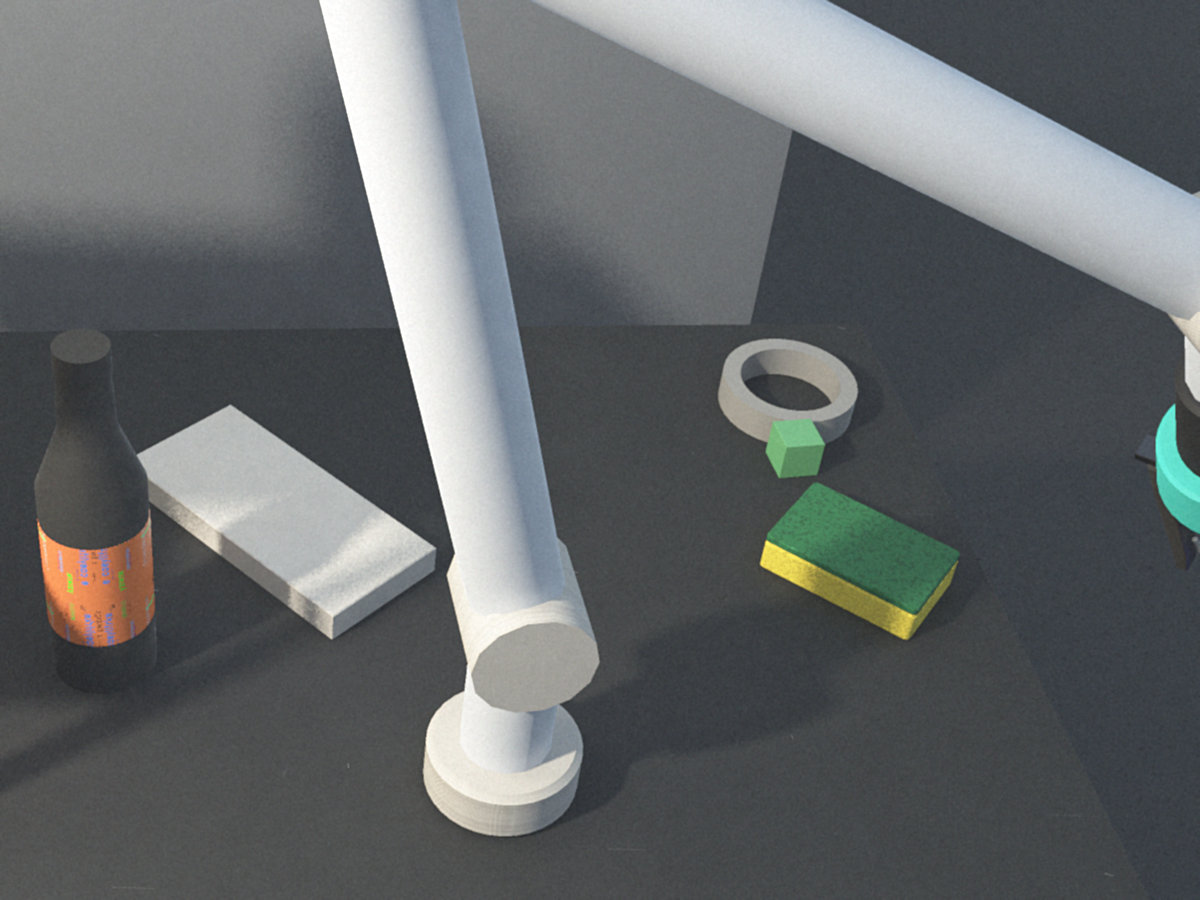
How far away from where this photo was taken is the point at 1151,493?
228.7 cm

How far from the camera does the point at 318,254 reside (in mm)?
1597

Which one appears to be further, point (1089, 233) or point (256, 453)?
point (256, 453)

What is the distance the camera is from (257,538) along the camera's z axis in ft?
3.646

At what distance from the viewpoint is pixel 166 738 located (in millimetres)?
1006

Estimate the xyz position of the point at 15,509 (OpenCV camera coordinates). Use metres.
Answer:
(-0.379, 0.039, 1.135)

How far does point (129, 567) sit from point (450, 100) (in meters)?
0.399

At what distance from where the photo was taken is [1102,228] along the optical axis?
0.766 m

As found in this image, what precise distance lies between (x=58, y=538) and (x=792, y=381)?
60.3cm

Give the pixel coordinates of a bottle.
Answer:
(94, 528)

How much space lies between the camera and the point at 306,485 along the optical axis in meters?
1.156

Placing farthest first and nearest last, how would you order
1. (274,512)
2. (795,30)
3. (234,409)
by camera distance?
(234,409), (274,512), (795,30)

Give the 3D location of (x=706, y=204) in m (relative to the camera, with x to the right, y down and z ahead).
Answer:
(0.100, -0.230, 1.641)

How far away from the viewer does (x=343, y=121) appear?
1.514 meters

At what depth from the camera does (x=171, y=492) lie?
1134 millimetres

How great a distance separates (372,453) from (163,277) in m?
0.458

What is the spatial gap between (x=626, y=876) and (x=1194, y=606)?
1.355 metres

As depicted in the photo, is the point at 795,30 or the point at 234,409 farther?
the point at 234,409

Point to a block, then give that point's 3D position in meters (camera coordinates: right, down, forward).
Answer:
(795, 448), at (0.138, -0.001, 1.240)
